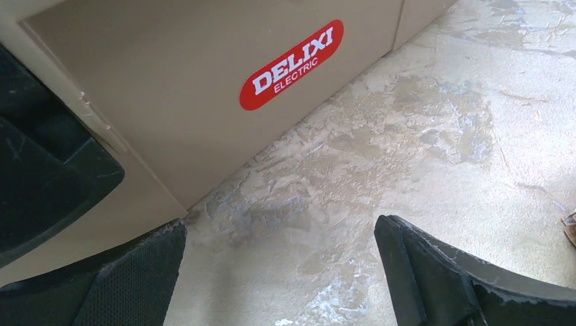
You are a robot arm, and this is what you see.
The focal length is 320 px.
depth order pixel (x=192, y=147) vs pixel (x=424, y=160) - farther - Pixel (x=424, y=160).
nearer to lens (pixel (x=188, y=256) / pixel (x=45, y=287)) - Pixel (x=45, y=287).
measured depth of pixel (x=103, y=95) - 103 millimeters.
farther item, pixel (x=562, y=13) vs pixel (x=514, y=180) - Pixel (x=562, y=13).
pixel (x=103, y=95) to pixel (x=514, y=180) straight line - 230 millimeters.
